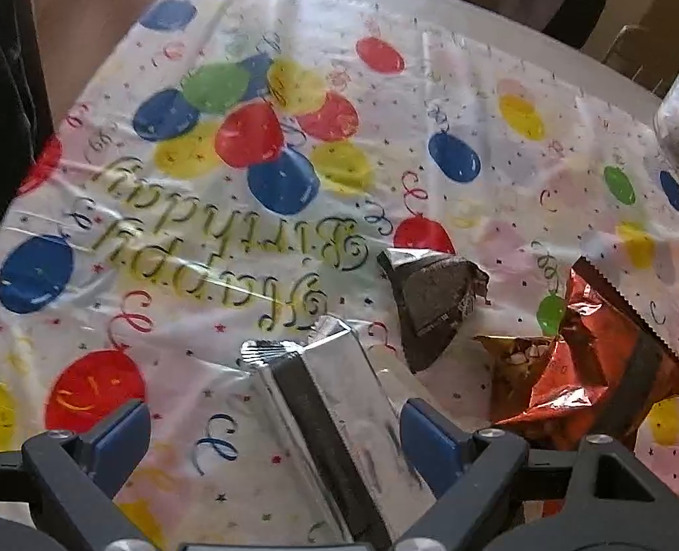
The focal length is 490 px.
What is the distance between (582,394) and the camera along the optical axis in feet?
0.583

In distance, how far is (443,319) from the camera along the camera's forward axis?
233 mm

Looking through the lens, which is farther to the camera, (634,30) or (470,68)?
(634,30)

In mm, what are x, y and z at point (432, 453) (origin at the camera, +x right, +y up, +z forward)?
(24, -44, 117)

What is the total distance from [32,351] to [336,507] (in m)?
0.150

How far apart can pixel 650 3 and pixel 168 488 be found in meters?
2.500

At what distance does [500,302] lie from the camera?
0.277 metres

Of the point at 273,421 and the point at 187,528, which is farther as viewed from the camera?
the point at 273,421

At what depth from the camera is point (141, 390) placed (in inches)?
7.81

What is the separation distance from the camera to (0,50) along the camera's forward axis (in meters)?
0.391

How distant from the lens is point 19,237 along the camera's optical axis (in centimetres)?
21.5

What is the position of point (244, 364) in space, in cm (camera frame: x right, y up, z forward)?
(-4.2, -4.0, 21.8)

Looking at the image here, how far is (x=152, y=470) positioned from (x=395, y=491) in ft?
0.328

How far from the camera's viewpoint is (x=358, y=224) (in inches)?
10.89

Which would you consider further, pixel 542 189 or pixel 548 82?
pixel 548 82

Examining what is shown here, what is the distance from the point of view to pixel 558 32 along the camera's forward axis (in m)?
1.699

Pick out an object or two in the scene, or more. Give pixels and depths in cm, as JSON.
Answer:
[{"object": "balloon-print tablecloth", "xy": [347, 47], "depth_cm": 36.7}, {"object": "silver packet", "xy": [333, 416], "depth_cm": 19.5}]

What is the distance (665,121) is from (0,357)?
63.5cm
